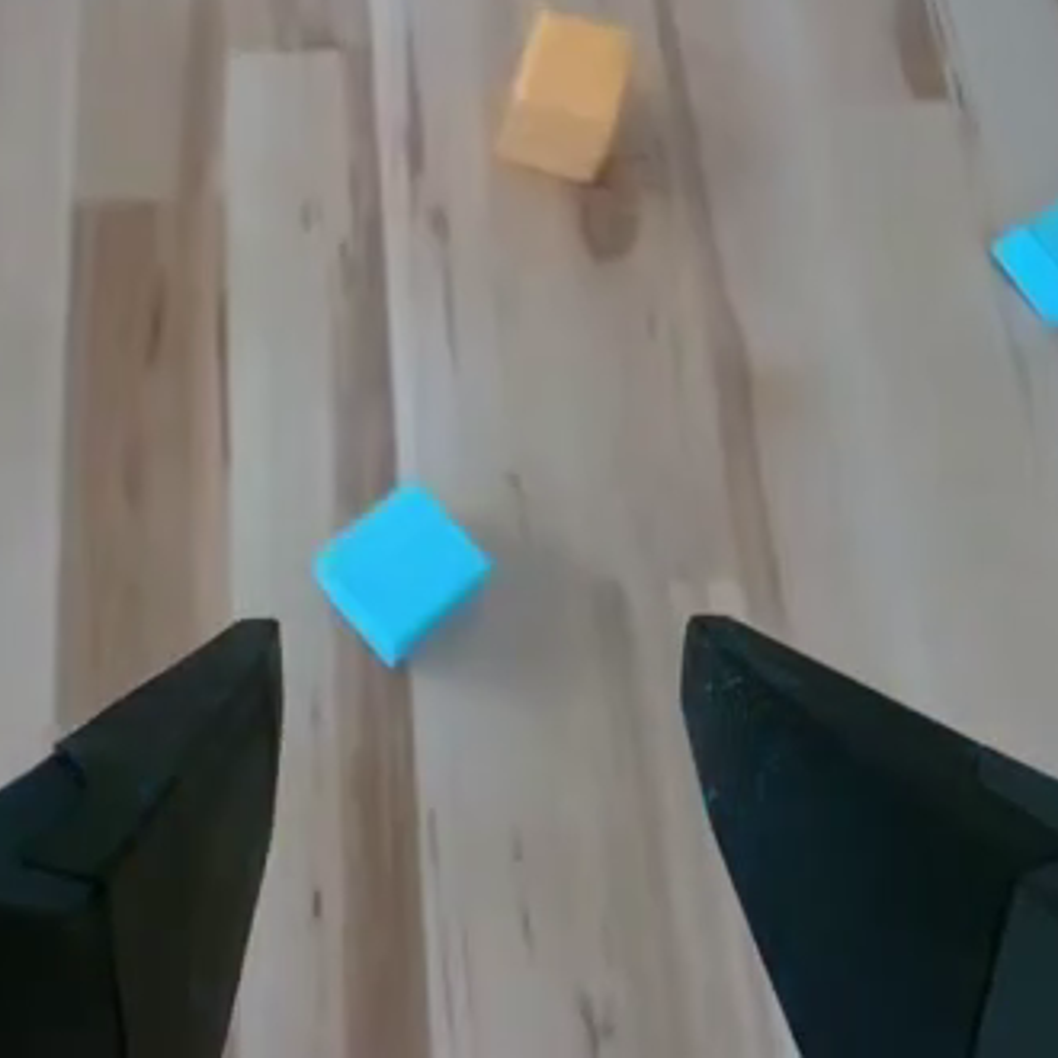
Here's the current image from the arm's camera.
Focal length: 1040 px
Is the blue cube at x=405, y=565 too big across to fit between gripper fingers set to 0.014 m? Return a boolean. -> True
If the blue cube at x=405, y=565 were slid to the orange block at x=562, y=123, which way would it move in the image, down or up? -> Up.
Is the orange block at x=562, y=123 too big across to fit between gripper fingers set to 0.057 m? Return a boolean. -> False
